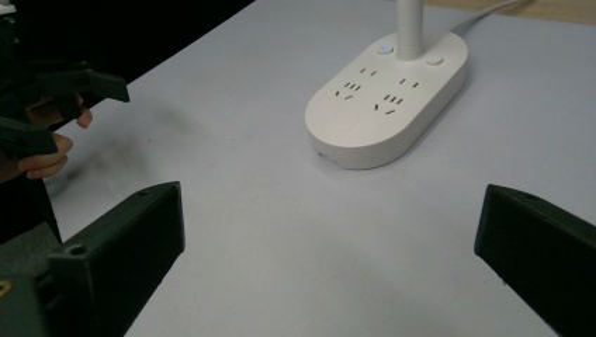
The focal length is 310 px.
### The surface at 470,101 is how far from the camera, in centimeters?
27.3 centimeters

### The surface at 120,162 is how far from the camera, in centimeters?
37.2 centimeters

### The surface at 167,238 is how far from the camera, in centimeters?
8.3 centimeters

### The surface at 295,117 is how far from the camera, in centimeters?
33.0 centimeters

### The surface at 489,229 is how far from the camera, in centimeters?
8.5 centimeters

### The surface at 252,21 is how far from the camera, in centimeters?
52.3 centimeters

